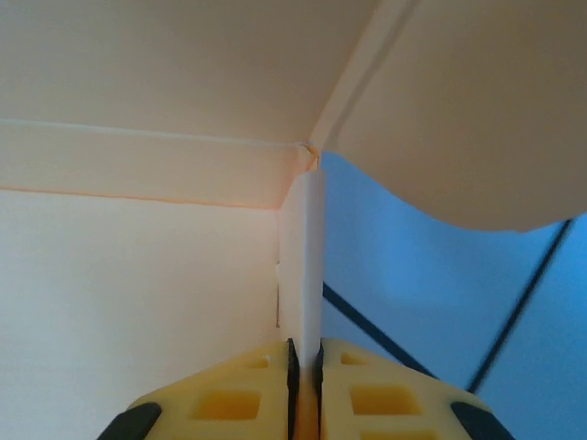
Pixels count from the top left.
Input: Need to know the nearer one: the spot at pixel (x=39, y=319) or the upright wall at (x=301, y=263).
Output: The upright wall at (x=301, y=263)
Input: Give the 3D distance separating the spot at pixel (x=573, y=264) and the upright wall at (x=301, y=263).
Output: Approx. 11.9 cm
Input: What's the depth of the spot at pixel (x=326, y=325) in this frame?
Output: Approx. 12.3 cm
Input: Determine the distance from the spot at pixel (x=442, y=362) to the spot at pixel (x=363, y=409).
Output: Approx. 7.0 cm
